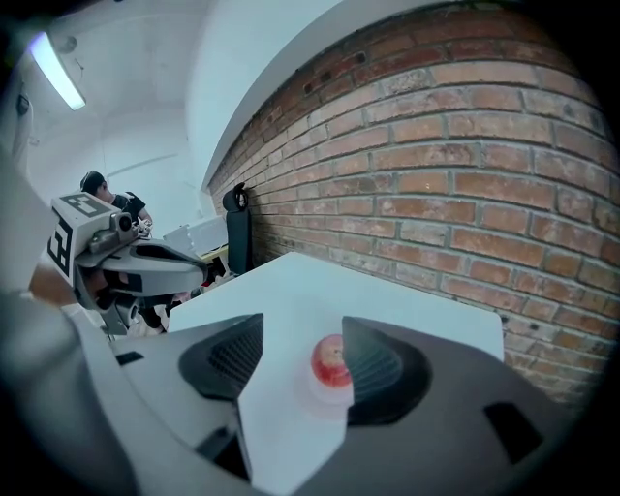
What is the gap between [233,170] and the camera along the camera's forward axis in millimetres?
965

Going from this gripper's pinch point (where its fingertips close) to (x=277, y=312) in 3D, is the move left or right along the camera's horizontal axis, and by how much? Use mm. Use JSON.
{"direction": "left", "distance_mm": 62}

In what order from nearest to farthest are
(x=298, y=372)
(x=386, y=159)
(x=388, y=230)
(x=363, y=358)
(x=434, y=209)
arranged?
(x=363, y=358) < (x=298, y=372) < (x=434, y=209) < (x=386, y=159) < (x=388, y=230)

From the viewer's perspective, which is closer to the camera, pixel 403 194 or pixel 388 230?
pixel 403 194

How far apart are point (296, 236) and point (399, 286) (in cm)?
46.3

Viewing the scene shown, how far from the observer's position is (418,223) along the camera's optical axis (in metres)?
0.284

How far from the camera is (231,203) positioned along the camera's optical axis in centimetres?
83.3

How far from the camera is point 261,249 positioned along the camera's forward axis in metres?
1.080

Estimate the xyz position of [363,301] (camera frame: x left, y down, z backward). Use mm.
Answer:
(-158, 141, -352)

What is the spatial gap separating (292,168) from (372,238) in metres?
0.400

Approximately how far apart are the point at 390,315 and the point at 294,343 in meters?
0.229

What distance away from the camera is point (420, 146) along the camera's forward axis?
21.8 centimetres

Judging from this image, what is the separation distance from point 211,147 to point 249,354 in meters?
1.188

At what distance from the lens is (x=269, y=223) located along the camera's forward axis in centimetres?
82.8

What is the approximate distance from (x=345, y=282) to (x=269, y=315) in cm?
24.6

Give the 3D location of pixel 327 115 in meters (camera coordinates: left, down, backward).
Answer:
(-0.072, -0.383, -0.335)

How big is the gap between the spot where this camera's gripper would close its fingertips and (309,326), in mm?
247

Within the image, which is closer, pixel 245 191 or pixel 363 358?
pixel 363 358

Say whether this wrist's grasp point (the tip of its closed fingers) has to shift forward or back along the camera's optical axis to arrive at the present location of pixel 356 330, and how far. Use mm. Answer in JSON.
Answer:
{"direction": "back", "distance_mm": 21}

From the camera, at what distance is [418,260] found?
0.311m

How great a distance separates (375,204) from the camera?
0.352 m

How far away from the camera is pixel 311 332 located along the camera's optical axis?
298 millimetres

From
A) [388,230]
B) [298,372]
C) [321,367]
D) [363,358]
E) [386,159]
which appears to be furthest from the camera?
[388,230]

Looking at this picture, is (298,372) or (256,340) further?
(298,372)

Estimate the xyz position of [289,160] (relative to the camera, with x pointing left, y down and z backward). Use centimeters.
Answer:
(5.5, -34.5, -52.4)

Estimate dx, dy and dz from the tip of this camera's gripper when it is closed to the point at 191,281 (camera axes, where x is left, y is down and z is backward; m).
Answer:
(0.104, -0.020, -0.015)

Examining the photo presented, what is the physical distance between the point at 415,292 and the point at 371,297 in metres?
0.124
